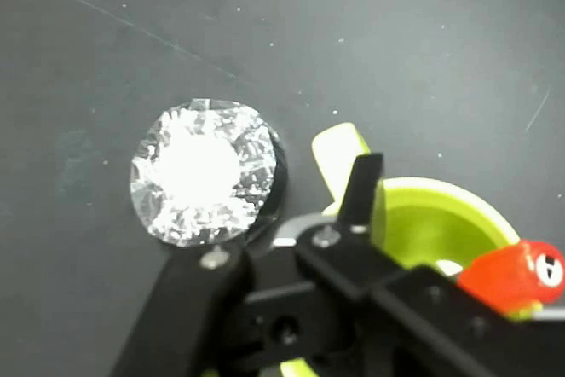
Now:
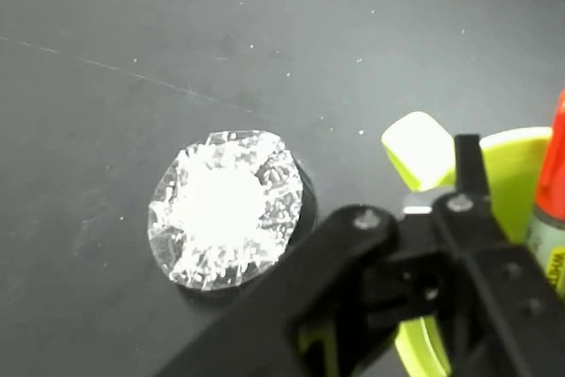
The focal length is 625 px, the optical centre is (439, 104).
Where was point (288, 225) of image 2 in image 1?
[259, 197]
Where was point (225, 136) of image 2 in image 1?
[207, 104]
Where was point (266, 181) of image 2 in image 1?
[242, 153]
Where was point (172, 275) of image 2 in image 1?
[151, 228]
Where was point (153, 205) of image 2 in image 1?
[136, 160]
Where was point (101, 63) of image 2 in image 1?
[91, 3]
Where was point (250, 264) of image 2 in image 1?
[223, 229]
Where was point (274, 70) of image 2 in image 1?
[259, 37]
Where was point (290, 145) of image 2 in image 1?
[267, 118]
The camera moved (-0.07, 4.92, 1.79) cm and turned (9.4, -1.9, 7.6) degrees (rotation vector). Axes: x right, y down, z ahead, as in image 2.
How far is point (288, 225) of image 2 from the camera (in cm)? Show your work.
Same point in image 1: (259, 197)
Lens distortion: small
Without the rotation = (259, 197) rotated by (-9.4, 1.9, -7.6) degrees = (295, 327)
Parallax in y = 327 − 225 = 102 px
Pixels from centre = 327 − 104 = 223 px
Depth = (focal length × move down − pixels from centre × move ahead) / parallax = (625 × 4.92 − 223 × 1.79) / 102 = (3075 − 399.17) / 102 = 2675.83 / 102 = 26.2 cm
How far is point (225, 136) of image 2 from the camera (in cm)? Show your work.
Same point in image 1: (207, 104)
Lens distortion: small
Without the rotation = (207, 104) rotated by (-9.4, 1.9, -7.6) degrees = (235, 236)
Parallax in y = 236 − 136 = 100 px
Pixels from centre = 236 − 104 = 132 px
Depth = (focal length × move down − pixels from centre × move ahead) / parallax = (625 × 4.92 − 132 × 1.79) / 100 = (3075 − 236.28) / 100 = 2838.72 / 100 = 28.4 cm
